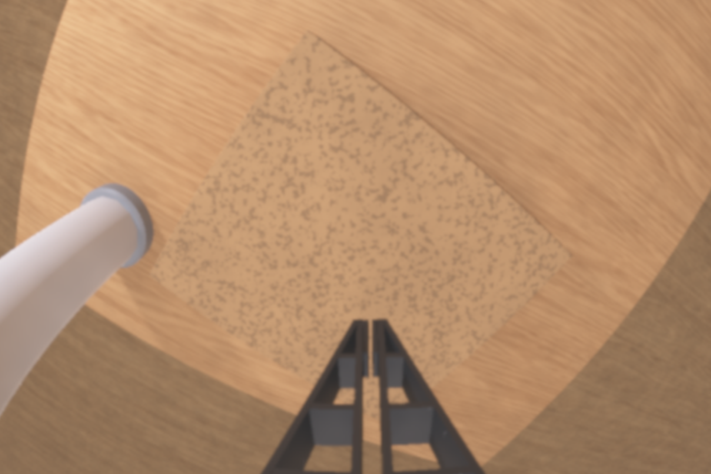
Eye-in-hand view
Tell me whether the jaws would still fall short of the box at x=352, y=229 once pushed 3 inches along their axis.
Yep
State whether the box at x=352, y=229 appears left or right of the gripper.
Left
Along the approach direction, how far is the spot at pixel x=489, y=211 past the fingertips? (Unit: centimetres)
Around 13.6 centimetres
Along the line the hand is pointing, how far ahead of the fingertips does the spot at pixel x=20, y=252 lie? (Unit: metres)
Around 0.077 metres
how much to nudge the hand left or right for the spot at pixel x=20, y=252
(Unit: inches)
Left by 10.0 inches
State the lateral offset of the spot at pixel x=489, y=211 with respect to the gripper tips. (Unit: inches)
Right by 3.3 inches
